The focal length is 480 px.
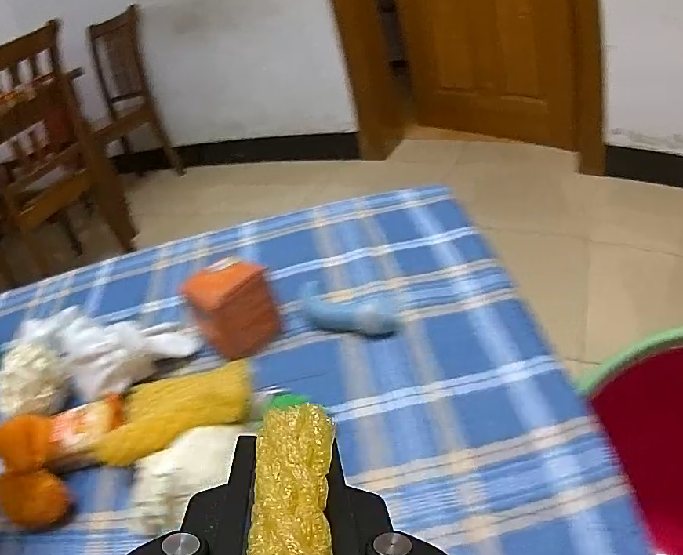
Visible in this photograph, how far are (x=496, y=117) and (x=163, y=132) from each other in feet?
5.14

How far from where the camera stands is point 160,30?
1.96m

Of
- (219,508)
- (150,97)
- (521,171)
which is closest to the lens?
(219,508)

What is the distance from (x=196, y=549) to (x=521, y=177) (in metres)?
1.79

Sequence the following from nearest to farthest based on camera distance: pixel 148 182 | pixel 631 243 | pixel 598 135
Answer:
pixel 631 243
pixel 598 135
pixel 148 182

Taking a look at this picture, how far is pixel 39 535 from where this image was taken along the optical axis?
0.678ft

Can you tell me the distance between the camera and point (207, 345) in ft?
1.06

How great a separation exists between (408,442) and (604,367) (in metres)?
0.15

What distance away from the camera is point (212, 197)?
2.02 metres

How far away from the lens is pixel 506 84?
6.069 ft

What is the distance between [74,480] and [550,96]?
6.574 ft

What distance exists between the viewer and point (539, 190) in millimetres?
1580

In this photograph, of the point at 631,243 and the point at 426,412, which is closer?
the point at 426,412

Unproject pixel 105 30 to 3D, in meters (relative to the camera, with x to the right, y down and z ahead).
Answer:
(-1.129, -1.276, 1.989)

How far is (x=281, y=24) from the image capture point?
1.78 metres

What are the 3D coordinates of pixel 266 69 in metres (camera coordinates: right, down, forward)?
(-0.302, -0.901, 1.932)

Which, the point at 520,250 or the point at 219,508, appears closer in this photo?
the point at 219,508

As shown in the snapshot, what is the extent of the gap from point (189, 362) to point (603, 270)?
1.19m

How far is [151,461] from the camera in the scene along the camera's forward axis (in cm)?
19.7

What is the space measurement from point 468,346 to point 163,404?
0.18 m

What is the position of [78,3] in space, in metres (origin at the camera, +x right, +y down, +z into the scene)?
(-1.318, -1.496, 1.983)

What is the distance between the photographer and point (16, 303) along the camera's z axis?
442 mm

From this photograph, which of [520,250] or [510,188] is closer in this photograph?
[520,250]
